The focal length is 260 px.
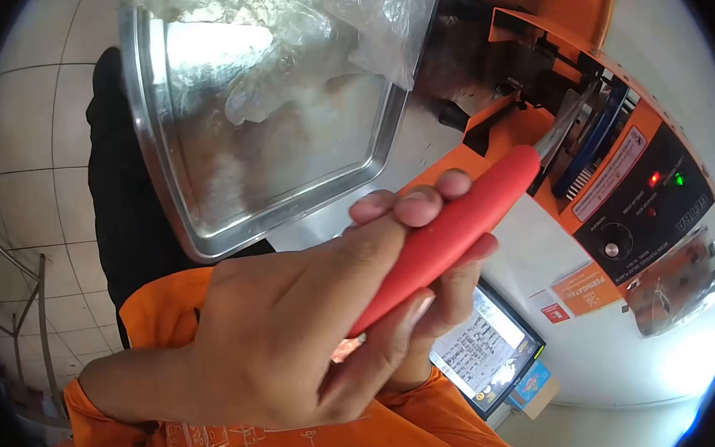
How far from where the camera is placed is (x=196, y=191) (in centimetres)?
16.3

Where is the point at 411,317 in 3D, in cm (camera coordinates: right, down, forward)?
(2.2, 3.8, 9.6)

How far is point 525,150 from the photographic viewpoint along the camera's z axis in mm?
109

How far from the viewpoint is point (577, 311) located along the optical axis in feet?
2.26

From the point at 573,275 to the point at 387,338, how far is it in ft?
3.10

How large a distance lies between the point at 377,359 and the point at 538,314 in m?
1.25

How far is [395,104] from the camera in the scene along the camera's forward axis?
0.26 metres

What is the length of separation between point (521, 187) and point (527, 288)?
1.14 metres

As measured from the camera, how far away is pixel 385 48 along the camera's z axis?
0.15 meters

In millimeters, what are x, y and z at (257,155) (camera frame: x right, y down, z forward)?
(-79, -53, 185)

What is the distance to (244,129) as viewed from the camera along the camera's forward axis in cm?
16.3

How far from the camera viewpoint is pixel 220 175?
172mm

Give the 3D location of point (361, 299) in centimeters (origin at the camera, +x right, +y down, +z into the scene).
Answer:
(0.1, 2.5, 8.0)

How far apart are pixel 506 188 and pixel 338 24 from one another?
15.8 cm

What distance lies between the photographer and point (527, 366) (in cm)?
90.4

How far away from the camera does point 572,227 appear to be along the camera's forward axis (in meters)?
0.24
